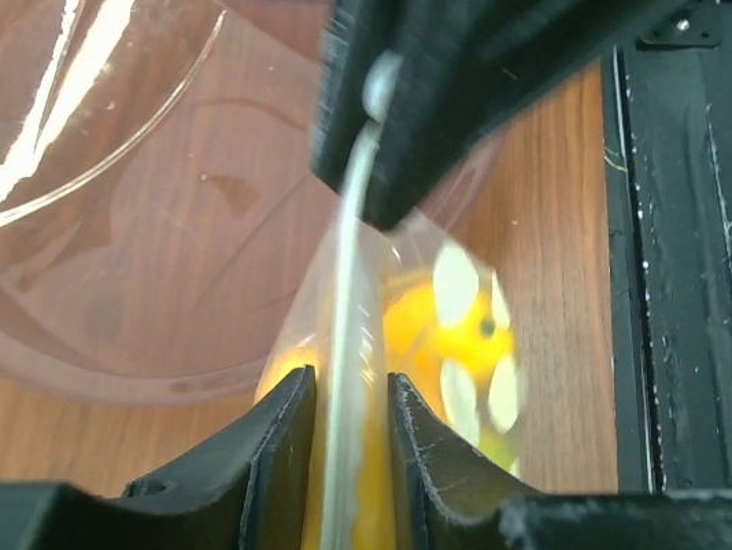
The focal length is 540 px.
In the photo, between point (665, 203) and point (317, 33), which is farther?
point (317, 33)

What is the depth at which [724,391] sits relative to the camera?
352mm

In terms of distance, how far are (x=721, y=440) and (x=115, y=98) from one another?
1.775 feet

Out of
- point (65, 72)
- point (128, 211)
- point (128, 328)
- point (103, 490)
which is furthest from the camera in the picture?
point (65, 72)

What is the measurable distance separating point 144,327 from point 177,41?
0.27m

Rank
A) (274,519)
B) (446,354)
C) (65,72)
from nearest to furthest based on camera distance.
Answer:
1. (274,519)
2. (446,354)
3. (65,72)

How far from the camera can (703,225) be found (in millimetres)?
398

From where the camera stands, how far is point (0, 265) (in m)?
0.42

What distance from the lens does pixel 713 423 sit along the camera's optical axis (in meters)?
0.35

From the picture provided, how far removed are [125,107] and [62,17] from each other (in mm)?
131

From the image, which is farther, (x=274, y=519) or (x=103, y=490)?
(x=103, y=490)

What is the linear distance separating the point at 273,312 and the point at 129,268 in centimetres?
11.9

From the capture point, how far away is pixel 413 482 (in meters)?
0.08

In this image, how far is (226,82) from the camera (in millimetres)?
472

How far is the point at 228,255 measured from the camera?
0.41 metres

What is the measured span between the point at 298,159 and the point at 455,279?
0.28 meters

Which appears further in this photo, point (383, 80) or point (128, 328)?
point (128, 328)

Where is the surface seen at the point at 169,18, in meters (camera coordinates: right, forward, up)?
(-0.181, 0.504, 0.236)

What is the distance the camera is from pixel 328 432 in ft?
0.40

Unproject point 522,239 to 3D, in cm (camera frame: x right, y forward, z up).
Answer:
(12.0, 40.5, 2.7)

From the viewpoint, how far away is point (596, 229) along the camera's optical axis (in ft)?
1.33

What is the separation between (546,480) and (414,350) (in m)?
0.23

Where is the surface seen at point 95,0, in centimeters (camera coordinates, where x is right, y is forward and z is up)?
(-25.6, 51.8, 25.9)
